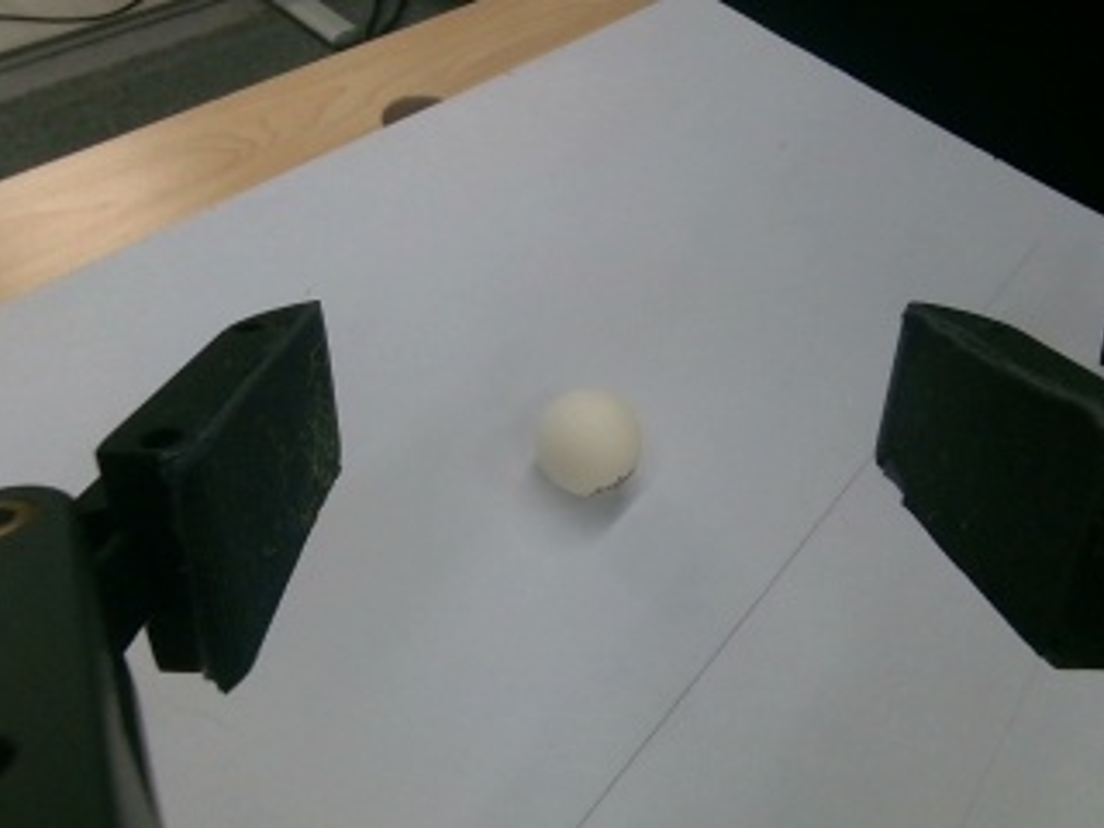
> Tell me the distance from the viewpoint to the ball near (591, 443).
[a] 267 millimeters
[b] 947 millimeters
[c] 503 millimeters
[a]
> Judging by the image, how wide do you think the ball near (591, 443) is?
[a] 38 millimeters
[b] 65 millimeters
[a]
